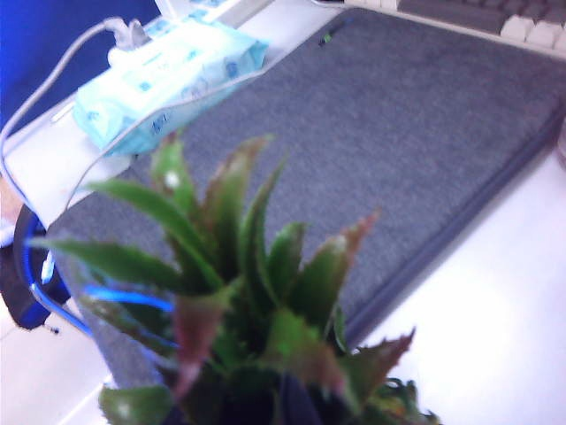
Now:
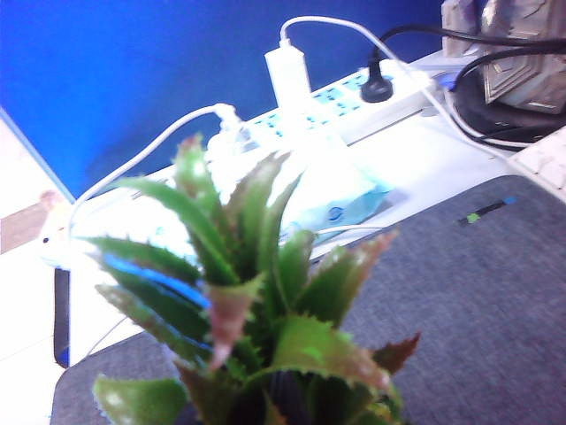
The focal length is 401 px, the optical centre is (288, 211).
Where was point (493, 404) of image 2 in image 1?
[358, 124]
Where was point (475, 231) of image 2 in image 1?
[331, 45]
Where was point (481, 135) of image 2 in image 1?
out of view
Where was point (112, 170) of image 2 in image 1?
[22, 102]
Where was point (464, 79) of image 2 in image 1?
out of view
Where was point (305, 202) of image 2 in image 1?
[205, 61]
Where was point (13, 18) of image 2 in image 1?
out of view
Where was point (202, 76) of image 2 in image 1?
out of view
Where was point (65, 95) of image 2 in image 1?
out of view
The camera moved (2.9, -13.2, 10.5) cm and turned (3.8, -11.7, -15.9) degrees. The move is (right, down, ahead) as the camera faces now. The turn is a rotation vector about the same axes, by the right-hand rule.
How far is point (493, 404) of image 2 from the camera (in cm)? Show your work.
Same point in image 1: (358, 124)
Lens distortion: small
With the camera's turn undone = (358, 124) rotated by (-3.8, 11.7, 15.9) degrees = (464, 182)
Disparity in y = 182 − 404 = -222 px
Pixels from centre = 182 − 211 = -29 px
Depth = (focal length × move down − pixels from centre × move ahead) ÷ disparity = (401 × (-13.2) − (-29) × 10.5) ÷ (-222) = (-5293.2 − (-304.5)) ÷ (-222) = -4988.7 ÷ (-222) = 22.5 cm
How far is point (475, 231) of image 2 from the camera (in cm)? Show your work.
Same point in image 1: (331, 45)
Lens distortion: small
With the camera's turn undone = (331, 45) rotated by (-3.8, 11.7, 15.9) degrees = (456, 97)
Disparity in y = 97 − 231 = -134 px
Pixels from centre = 97 − 211 = -114 px
Depth = (focal length × move down − pixels from centre × move ahead) ÷ disparity = (401 × (-13.2) − (-114) × 10.5) ÷ (-134) = (-5293.2 − (-1197)) ÷ (-134) = -4096.2 ÷ (-134) = 30.6 cm
